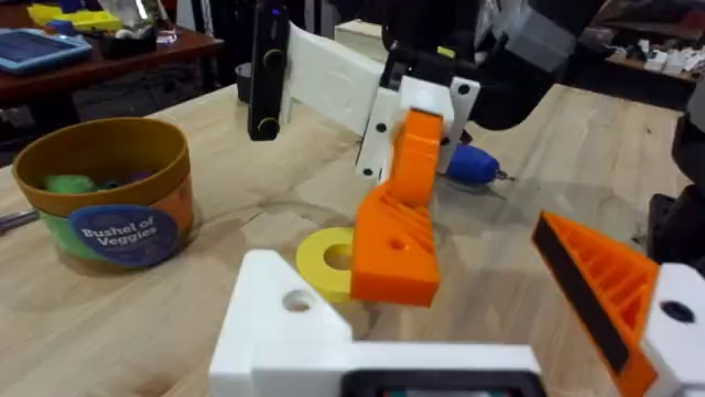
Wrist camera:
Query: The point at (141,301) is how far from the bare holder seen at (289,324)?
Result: It's about 28.5 centimetres.
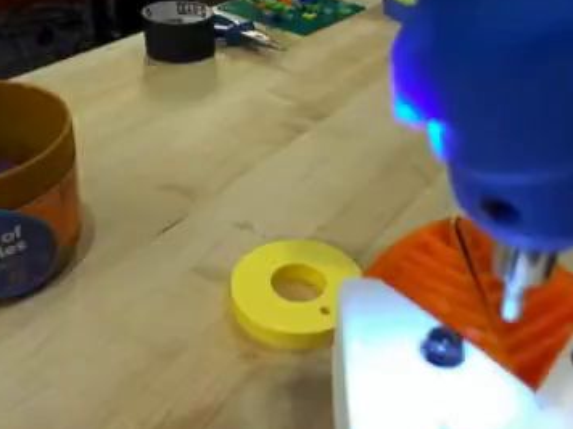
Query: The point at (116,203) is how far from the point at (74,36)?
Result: It's about 344.0 centimetres.
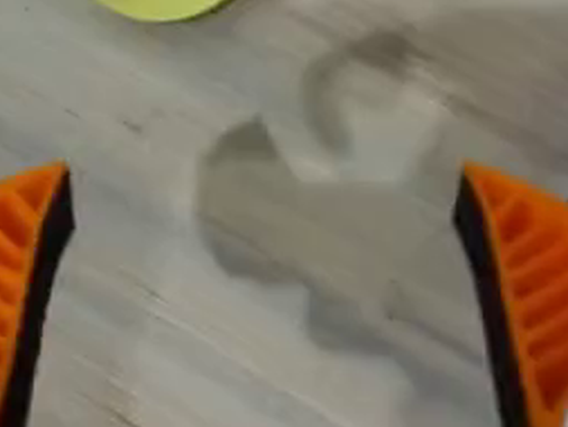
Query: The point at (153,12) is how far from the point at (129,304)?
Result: It's about 13.6 centimetres.
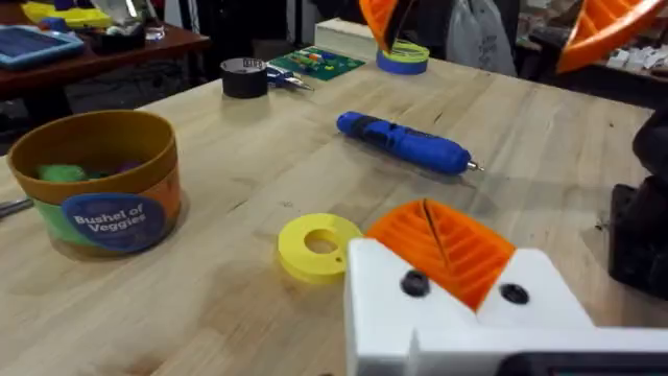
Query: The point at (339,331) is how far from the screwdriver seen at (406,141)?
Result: It's about 29.9 centimetres.
